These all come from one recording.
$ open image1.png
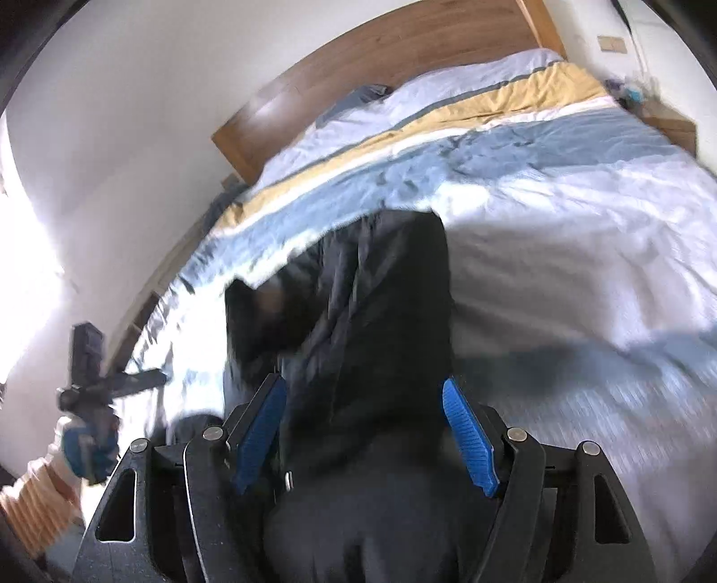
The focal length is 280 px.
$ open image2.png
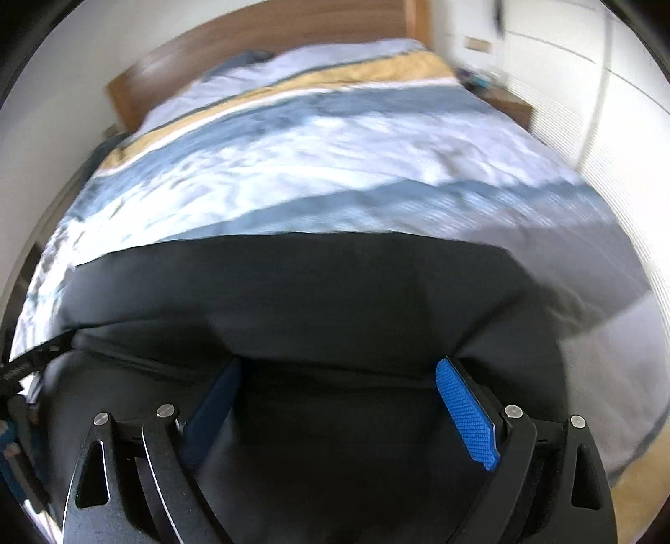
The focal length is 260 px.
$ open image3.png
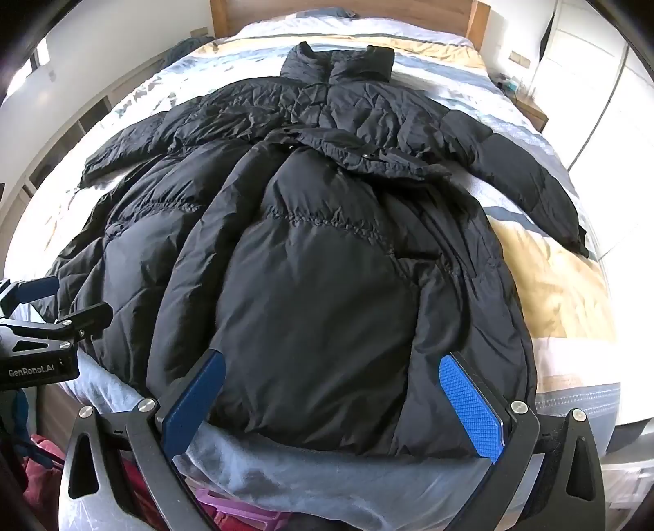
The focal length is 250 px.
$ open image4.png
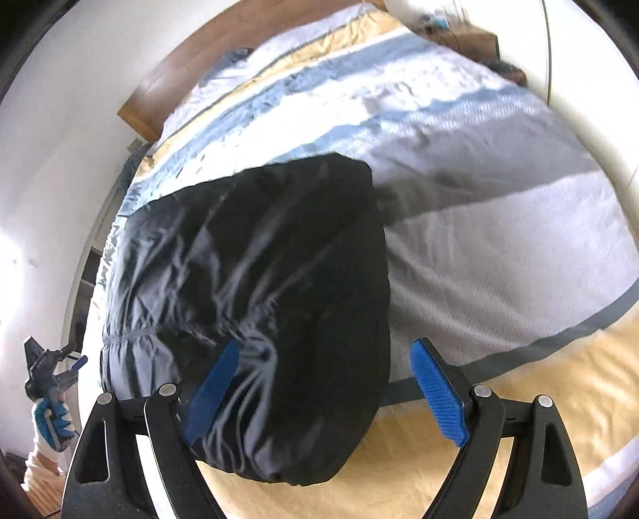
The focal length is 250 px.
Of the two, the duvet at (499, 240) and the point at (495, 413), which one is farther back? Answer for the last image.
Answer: the duvet at (499, 240)
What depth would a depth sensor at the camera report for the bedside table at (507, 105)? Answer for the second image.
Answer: 84.3 cm
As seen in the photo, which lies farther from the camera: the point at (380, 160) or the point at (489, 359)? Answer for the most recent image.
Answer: the point at (380, 160)
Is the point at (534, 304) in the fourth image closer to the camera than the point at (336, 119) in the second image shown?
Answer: yes
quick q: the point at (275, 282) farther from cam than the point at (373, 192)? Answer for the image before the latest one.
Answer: no
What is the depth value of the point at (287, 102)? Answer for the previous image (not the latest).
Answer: 41.2 cm
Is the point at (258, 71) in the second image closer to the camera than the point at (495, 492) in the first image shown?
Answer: no
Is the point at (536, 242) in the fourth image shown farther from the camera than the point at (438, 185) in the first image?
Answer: no
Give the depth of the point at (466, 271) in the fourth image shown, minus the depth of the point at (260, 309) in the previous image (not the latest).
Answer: 6.0 cm
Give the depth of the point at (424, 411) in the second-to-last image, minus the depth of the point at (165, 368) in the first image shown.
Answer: -41.6 cm
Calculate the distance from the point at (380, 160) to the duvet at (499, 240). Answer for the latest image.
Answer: 19.7 cm
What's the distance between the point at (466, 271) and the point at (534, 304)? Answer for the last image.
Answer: 8.4 cm
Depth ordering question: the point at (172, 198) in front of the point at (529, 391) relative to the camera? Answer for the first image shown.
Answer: no
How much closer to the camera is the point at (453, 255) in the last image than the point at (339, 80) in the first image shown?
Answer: 71.3 cm
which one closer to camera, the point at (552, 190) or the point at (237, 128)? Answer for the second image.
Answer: the point at (552, 190)
